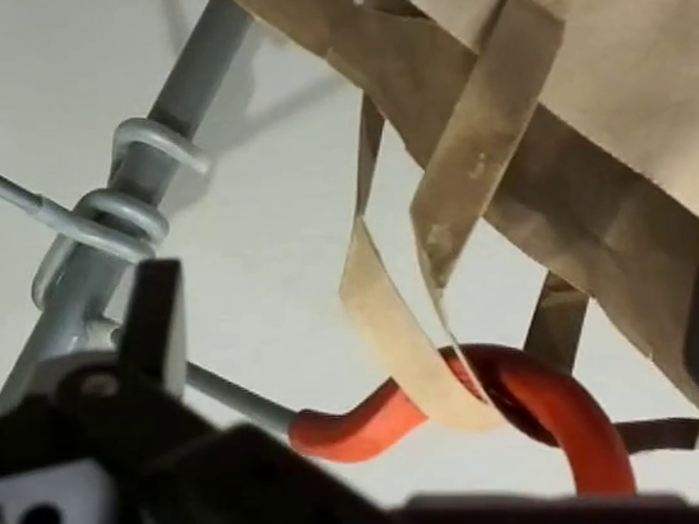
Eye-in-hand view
- Say the depth of the surface at (443, 10).
Options: 16.6 cm | 7.6 cm | 11.2 cm | 24.6 cm
- 24.6 cm
- What's the z-distance of the surface at (61, 142) from the camera?
Options: 63.4 cm | 29.1 cm
- 63.4 cm
- How much distance separates the camera from the surface at (56, 268)?
Options: 47.3 cm | 24.1 cm | 33.8 cm
- 47.3 cm
- The surface at (610, 492) is less than 38 cm from camera, true?
Options: Yes | No
- Yes
- Between the surface at (79, 471) and the surface at (331, 185), which is further from where the shot was taken?
Options: the surface at (331, 185) | the surface at (79, 471)
- the surface at (331, 185)
